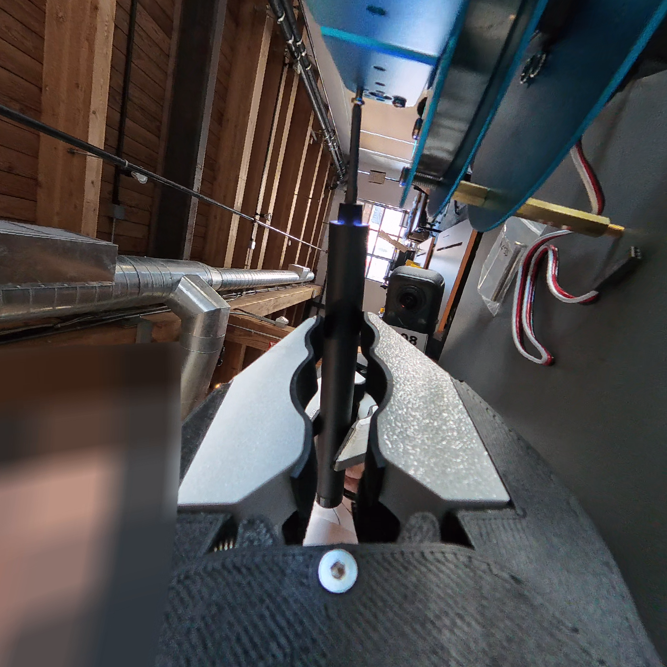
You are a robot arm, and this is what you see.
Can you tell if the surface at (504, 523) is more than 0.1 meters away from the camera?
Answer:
Nope.
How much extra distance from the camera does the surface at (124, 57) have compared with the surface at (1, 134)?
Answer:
~0.63 meters.
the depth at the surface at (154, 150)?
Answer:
~3.06 meters.
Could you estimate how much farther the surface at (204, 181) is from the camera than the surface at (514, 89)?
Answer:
~3.83 meters.
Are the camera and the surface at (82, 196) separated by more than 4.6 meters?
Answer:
Nope.
